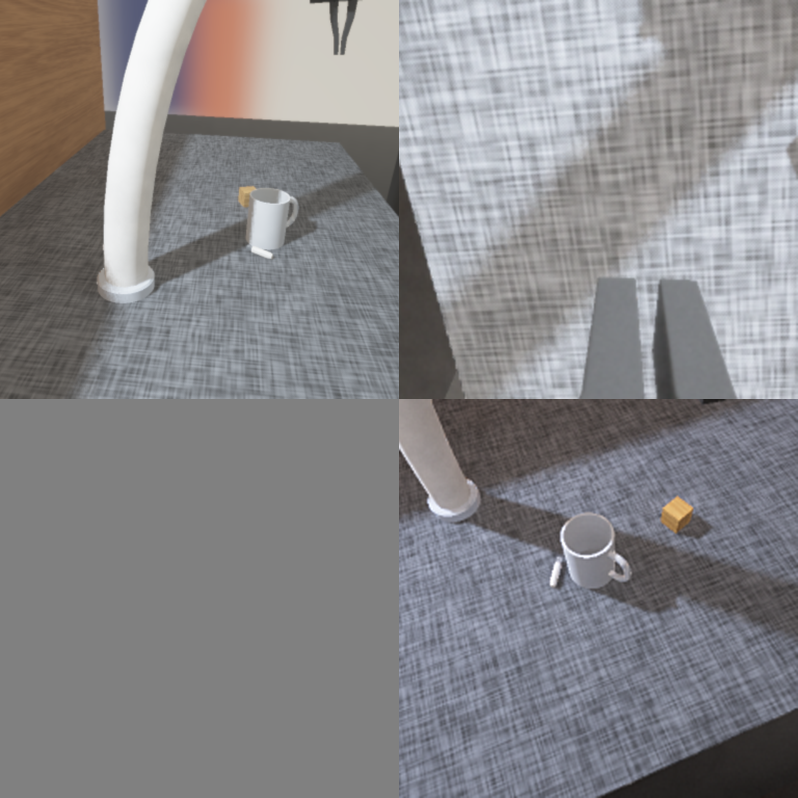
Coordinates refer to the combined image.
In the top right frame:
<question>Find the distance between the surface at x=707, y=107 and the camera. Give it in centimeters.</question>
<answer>45.0 centimeters</answer>
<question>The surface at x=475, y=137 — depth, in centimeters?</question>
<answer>47.7 centimeters</answer>
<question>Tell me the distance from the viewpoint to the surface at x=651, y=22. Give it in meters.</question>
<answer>0.427 meters</answer>
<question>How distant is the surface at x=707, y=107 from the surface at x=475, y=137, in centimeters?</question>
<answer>17.2 centimeters</answer>
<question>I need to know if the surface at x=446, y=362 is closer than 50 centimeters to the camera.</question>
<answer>No</answer>
